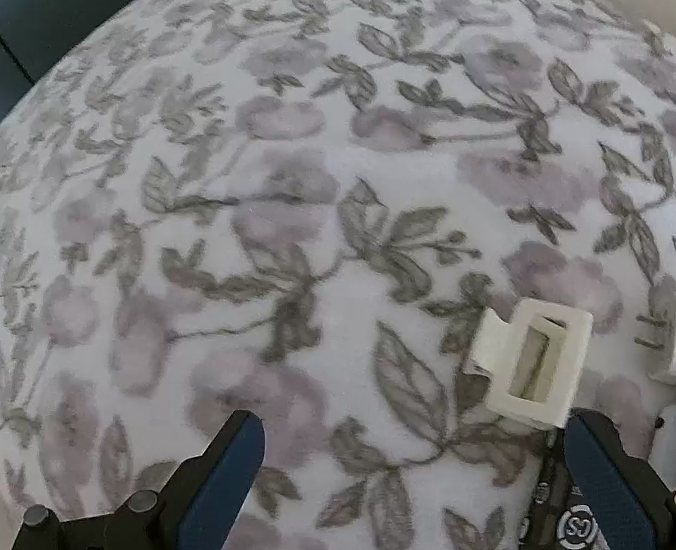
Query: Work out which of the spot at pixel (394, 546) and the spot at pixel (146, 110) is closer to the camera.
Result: The spot at pixel (394, 546)
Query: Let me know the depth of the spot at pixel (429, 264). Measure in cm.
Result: About 20.4cm
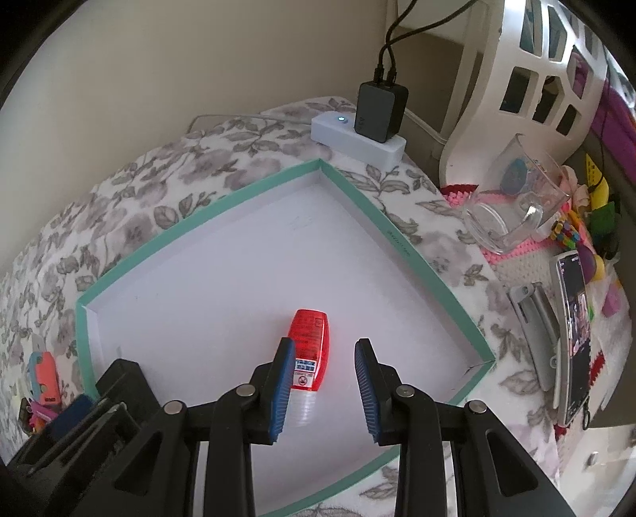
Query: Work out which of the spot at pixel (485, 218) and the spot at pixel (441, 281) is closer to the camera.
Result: The spot at pixel (441, 281)
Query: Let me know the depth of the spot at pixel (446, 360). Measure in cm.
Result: About 16.1cm
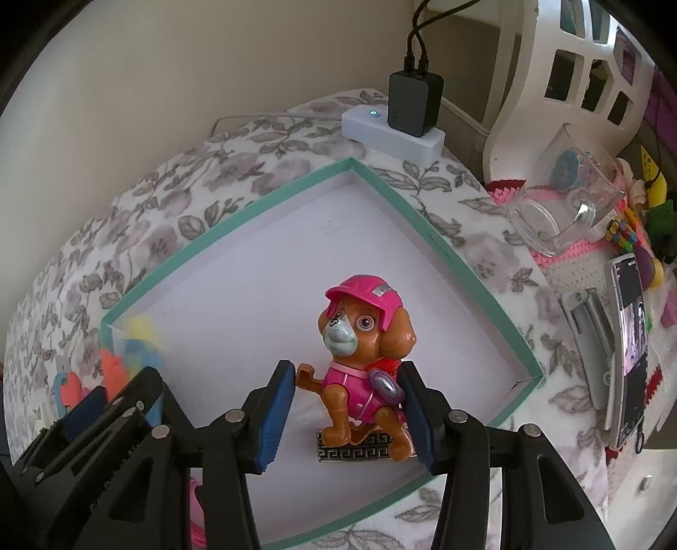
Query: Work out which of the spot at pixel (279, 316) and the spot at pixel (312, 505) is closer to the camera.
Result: The spot at pixel (312, 505)
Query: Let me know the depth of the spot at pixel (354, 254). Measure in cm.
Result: About 20.1cm
